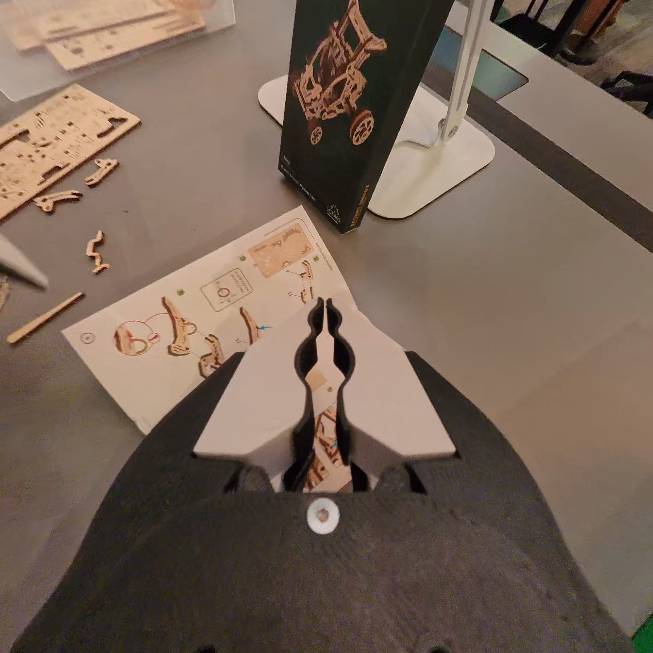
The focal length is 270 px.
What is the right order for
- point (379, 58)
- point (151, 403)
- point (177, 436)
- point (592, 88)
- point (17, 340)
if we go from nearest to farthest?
point (177, 436) < point (379, 58) < point (151, 403) < point (17, 340) < point (592, 88)

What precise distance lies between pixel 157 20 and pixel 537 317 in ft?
1.609

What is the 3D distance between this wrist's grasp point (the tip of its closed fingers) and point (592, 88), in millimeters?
476

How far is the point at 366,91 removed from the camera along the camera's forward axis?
6.23 inches

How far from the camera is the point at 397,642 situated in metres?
0.037

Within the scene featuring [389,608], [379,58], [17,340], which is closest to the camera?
[389,608]

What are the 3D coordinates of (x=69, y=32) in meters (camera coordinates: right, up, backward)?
(-0.251, 0.287, -0.268)

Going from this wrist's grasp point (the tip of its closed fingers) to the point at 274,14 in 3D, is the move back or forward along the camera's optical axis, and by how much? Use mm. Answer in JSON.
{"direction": "forward", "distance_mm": 210}

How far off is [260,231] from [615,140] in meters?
0.416

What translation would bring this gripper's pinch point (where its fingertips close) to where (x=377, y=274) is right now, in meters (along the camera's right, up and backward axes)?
(0.043, 0.029, -0.078)

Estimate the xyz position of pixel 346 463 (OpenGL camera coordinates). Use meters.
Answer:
(0.013, -0.087, -0.175)

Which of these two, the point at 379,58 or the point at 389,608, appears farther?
the point at 379,58

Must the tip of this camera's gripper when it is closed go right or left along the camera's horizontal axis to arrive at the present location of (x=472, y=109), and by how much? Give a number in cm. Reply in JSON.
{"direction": "right", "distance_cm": 16.6}

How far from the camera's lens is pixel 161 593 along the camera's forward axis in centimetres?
4.1

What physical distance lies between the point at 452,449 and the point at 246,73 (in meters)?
0.424

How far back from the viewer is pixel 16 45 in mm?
251

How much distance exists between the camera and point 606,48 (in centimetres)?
165.5

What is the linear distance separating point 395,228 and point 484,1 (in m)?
0.143

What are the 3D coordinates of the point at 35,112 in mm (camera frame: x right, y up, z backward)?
(-287, 211, -271)

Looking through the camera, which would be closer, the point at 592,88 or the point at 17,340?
the point at 17,340

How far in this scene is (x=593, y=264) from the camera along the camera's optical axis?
0.245 metres

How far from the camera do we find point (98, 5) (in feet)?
0.871

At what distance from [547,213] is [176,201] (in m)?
0.348

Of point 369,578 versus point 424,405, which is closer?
point 369,578

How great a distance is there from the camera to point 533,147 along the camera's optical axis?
0.297 meters

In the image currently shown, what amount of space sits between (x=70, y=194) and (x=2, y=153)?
8.4 centimetres

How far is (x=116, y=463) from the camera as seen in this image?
17.1 cm
